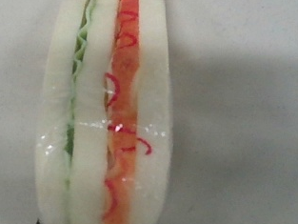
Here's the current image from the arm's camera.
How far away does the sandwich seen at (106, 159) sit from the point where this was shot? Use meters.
about 0.122 meters
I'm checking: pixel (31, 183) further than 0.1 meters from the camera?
yes
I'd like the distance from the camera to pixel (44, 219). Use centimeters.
about 12.0 centimeters
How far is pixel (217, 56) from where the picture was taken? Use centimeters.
about 19.0 centimeters
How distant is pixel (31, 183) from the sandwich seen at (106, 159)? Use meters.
about 0.107 meters
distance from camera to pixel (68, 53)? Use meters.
about 0.147 meters
